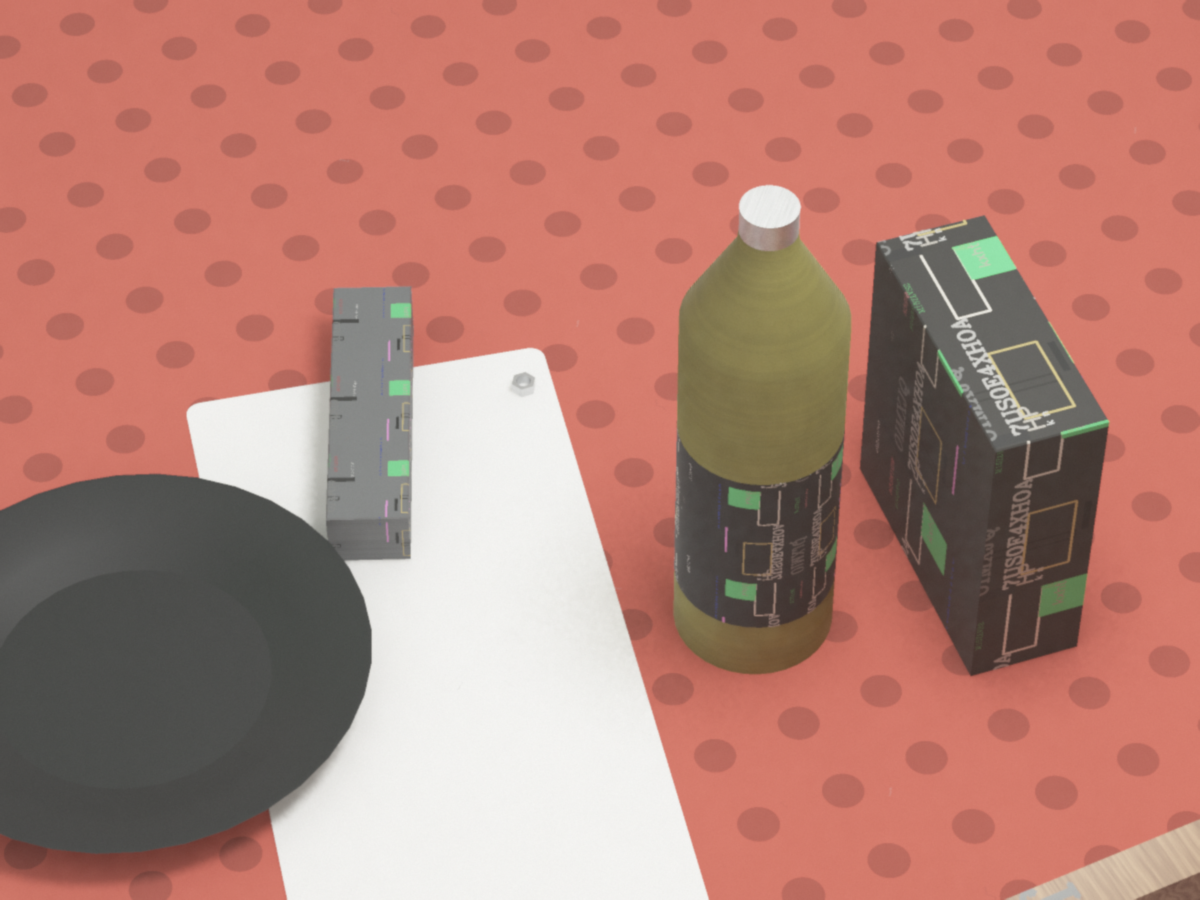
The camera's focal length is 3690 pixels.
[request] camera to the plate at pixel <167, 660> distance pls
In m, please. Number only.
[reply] 2.02
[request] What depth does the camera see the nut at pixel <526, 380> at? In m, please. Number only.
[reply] 2.16
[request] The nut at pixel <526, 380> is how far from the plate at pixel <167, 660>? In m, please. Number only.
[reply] 0.29
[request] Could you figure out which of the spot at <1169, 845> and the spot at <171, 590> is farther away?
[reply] spot at <171, 590>
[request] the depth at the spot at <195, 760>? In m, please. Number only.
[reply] 1.97
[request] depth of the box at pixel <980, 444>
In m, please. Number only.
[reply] 1.90
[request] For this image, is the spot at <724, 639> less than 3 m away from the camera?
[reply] Yes
